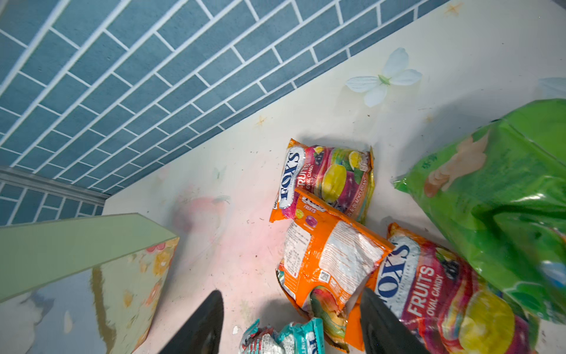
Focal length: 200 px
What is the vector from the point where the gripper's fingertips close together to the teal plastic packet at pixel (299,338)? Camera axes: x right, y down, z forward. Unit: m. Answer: 0.013, 0.101, 0.117
